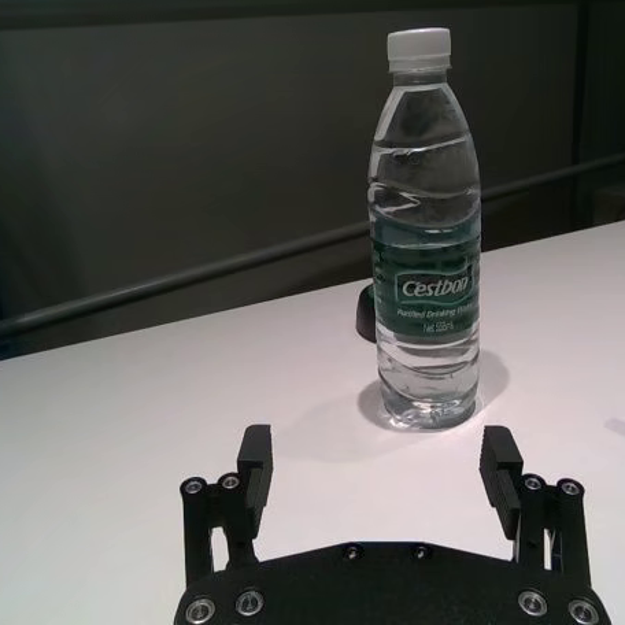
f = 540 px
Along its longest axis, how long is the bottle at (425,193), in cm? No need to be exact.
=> 21 centimetres
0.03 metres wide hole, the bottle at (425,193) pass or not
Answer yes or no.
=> no
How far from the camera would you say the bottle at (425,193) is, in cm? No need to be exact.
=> 26 centimetres
